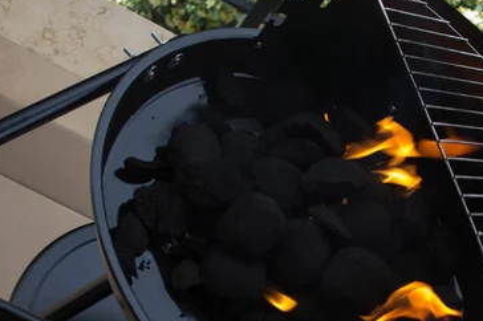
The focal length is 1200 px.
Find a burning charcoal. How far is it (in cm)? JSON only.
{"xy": [357, 280], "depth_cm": 95.2}
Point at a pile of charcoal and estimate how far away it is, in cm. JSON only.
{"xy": [299, 248], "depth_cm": 95.6}
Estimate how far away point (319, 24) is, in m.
1.035
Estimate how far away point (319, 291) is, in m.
0.963
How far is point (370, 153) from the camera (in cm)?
104.3
